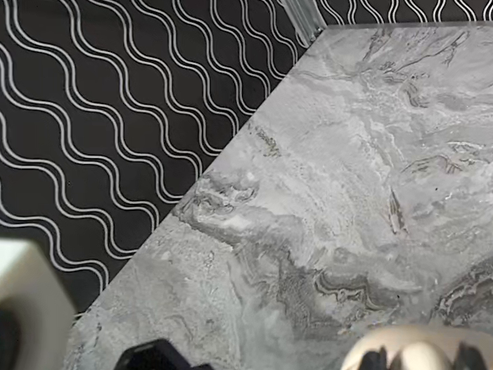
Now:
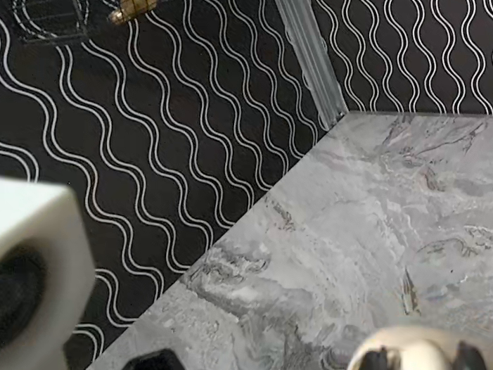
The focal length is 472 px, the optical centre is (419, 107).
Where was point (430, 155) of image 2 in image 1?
[412, 70]
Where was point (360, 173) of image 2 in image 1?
[342, 93]
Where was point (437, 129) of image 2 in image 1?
[418, 41]
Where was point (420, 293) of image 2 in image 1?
[406, 212]
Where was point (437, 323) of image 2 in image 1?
[424, 241]
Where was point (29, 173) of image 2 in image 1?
out of view
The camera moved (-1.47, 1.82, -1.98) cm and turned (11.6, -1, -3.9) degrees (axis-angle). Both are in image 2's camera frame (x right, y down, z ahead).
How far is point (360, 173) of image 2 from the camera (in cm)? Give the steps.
In image 1: (342, 93)
Lens distortion: small
Without the rotation = (342, 93) rotated by (-11.6, 1, 3.9) degrees = (347, 184)
Shift in x = 347 - 360 = -13 px
Pixels from centre = 347 - 419 = -72 px
Depth = (focal length * move right - pixels from centre * move ahead) / shift = (472 * (-1.47) - (-72) * (-1.98)) / (-13) = (-693.84 - 142.56) / (-13) = -836.4 / (-13) = 64.3 cm
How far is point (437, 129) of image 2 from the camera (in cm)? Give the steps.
In image 1: (418, 41)
Lens distortion: small
Without the rotation = (418, 41) rotated by (-11.6, 1, 3.9) degrees = (427, 137)
Shift in x = 427 - 437 = -10 px
Pixels from centre = 427 - 419 = 8 px
Depth = (focal length * move right - pixels from centre * move ahead) / shift = (472 * (-1.47) - 8 * (-1.98)) / (-10) = (-693.84 - (-15.84)) / (-10) = -678 / (-10) = 67.8 cm
